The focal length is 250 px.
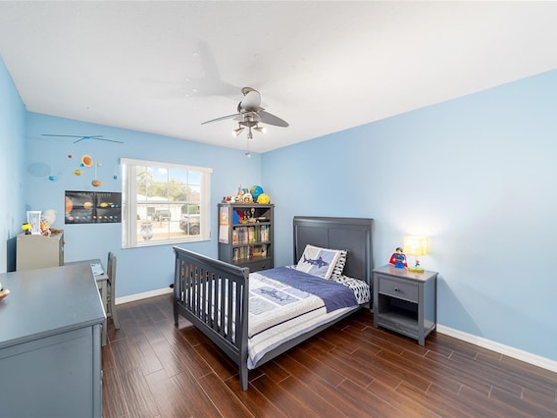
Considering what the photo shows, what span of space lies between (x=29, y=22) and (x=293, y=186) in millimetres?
3587

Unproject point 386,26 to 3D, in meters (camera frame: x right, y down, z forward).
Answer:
(0.70, -1.17, 1.60)

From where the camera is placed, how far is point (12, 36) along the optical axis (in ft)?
5.88

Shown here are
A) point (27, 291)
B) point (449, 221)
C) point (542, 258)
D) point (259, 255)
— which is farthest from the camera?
point (259, 255)

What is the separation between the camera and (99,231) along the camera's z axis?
3.61 m

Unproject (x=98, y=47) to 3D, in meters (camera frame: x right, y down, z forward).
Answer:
(-1.30, -1.17, 1.88)

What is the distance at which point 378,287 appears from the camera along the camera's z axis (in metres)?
2.89

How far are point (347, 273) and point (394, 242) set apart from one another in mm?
821

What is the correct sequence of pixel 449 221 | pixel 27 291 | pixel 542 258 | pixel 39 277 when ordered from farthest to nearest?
pixel 449 221 > pixel 542 258 > pixel 39 277 > pixel 27 291

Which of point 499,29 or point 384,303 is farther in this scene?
point 384,303

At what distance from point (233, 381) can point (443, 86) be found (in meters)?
3.26

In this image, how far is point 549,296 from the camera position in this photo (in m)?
2.11

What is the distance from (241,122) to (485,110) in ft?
7.93

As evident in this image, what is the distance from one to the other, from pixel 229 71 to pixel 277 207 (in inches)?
123

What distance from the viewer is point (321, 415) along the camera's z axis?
1720 millimetres

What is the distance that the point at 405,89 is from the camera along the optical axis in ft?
8.04

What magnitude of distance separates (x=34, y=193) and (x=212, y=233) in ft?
7.78

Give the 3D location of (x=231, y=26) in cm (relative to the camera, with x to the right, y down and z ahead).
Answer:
(-29, -117, 163)

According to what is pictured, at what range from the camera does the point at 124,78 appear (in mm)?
2307

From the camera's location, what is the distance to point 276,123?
2451mm

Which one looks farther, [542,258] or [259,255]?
[259,255]

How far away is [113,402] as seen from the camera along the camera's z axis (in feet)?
6.10

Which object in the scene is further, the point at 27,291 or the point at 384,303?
the point at 384,303
